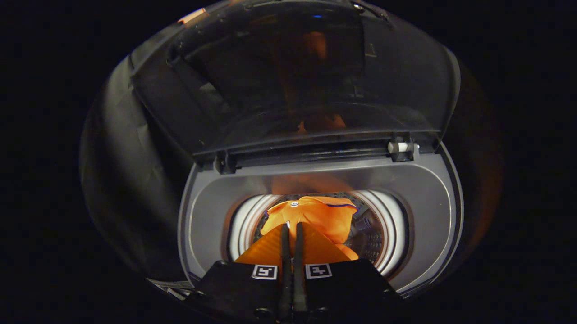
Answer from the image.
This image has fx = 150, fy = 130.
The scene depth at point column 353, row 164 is 0.159 meters.
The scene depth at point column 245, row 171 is 0.196 meters.
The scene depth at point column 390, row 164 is 0.145 meters.
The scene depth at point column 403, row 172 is 0.146 meters.
